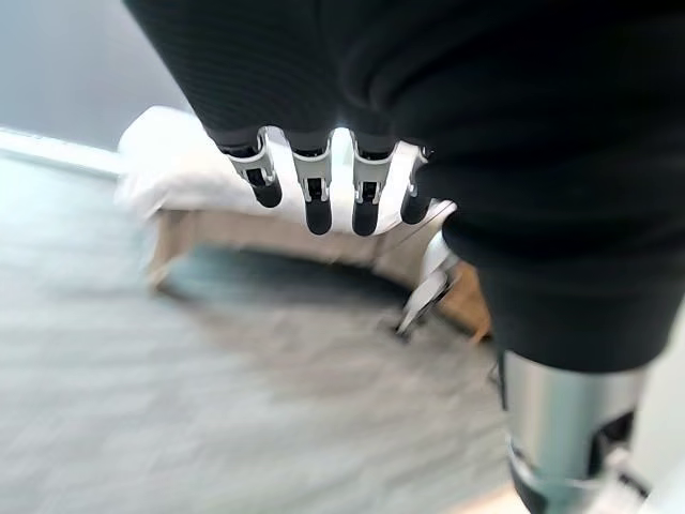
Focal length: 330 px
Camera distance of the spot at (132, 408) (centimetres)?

about 66.8 cm

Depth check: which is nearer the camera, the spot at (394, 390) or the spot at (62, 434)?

the spot at (62, 434)

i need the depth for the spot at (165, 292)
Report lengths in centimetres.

about 102.6 cm

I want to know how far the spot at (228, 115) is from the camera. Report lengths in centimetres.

about 7.9 cm

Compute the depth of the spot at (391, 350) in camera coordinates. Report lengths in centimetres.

about 117.8 cm

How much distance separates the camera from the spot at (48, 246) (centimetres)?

about 102.0 cm

